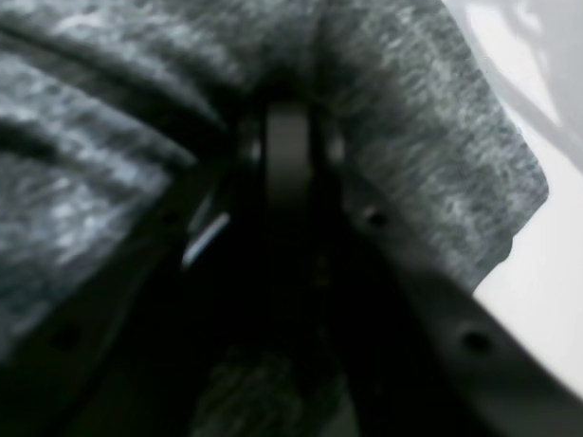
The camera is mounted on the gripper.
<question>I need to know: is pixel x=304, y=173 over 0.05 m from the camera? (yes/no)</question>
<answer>yes</answer>
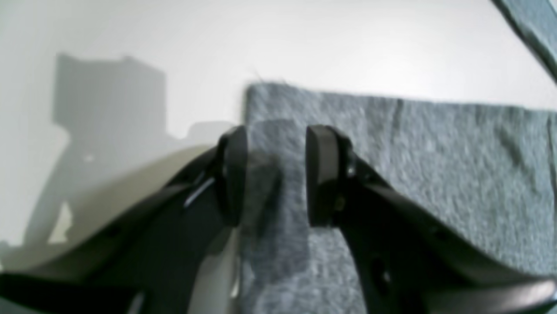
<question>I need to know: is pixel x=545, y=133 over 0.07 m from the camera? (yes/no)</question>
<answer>yes</answer>
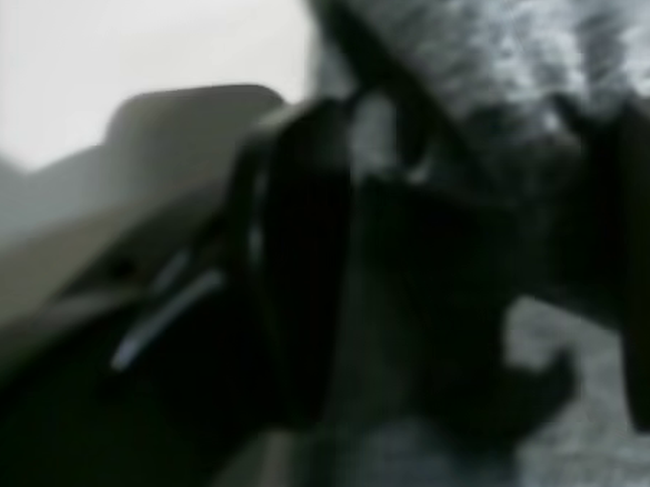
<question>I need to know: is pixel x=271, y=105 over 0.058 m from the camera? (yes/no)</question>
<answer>yes</answer>
